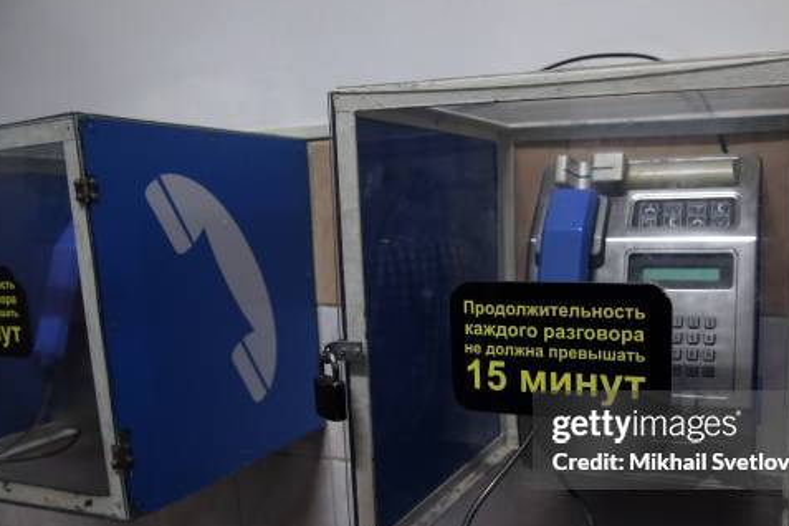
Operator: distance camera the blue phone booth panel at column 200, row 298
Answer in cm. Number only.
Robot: 141
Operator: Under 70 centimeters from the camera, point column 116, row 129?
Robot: No.
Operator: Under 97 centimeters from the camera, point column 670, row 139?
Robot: No.
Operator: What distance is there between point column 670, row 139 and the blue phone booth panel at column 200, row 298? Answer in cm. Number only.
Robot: 65
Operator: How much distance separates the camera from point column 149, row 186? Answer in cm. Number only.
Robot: 133
